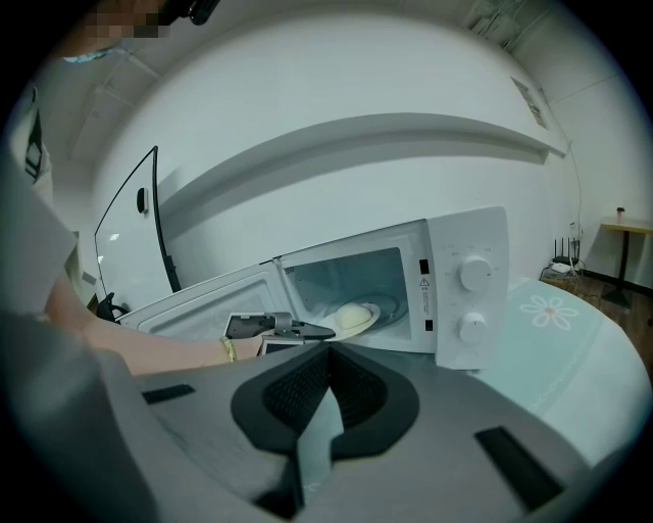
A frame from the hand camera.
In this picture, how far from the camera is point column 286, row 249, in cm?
74.5 centimetres
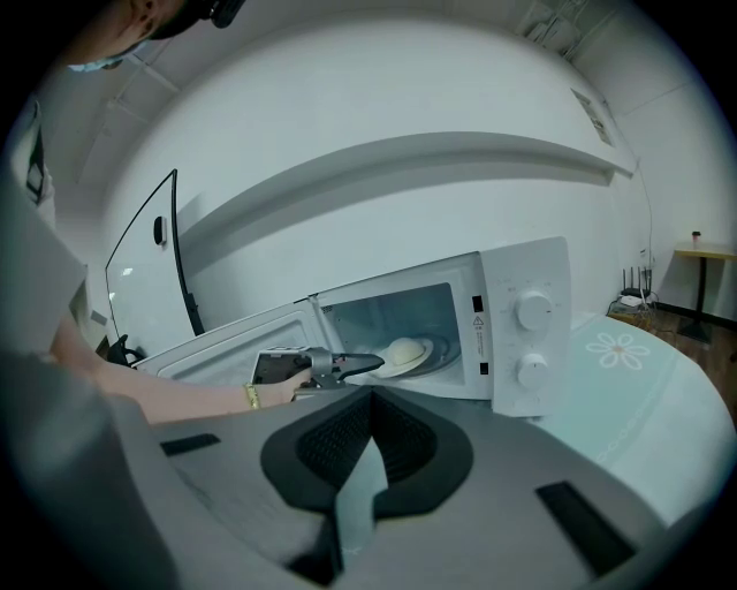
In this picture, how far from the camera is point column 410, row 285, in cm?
25.7 centimetres
